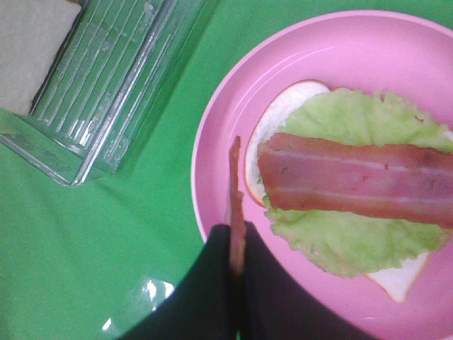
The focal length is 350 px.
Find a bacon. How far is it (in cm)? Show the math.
Position in the image: (387, 180)
Opposite edges: (352, 212), (360, 145)
Span in the image = sqrt((360 - 352)^2 + (212 - 145)^2) = 67 px
Physical span ≈ 4.1 cm
Depth = focal length * physical span / span in the image = 350 * 4.1 / 67 = 21.4 cm
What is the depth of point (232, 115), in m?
0.257
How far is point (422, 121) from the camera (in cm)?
21.3
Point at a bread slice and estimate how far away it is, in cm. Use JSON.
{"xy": [35, 26], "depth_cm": 28.3}
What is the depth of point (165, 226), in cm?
28.2
